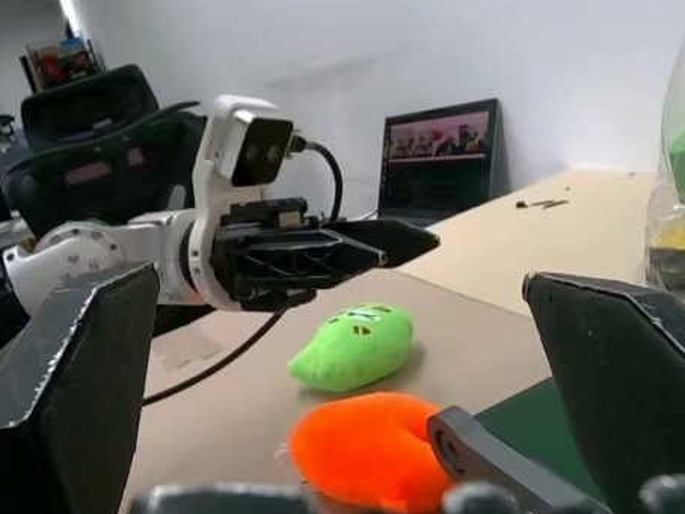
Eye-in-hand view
Tell me the distance between pixel (264, 263) and pixel (331, 478). In cm, please. -> roughly 13.0 centimeters
Compute the depth of pixel (264, 263) in camera coordinates. In cm, please. -> roughly 31.8 centimeters
Depth estimate for pixel (489, 461), please. In cm, please. -> roughly 26.7 centimeters
Is the lime-green plush at (355, 344) more distant from the camera than 70 centimeters? (Y/N) -> N
Can you tell how far pixel (18, 397) is from the camera in cm? -> roughly 5.7 centimeters
Pixel (331, 478) vs pixel (135, 272): is the first one nearer the camera? (Y/N) -> N
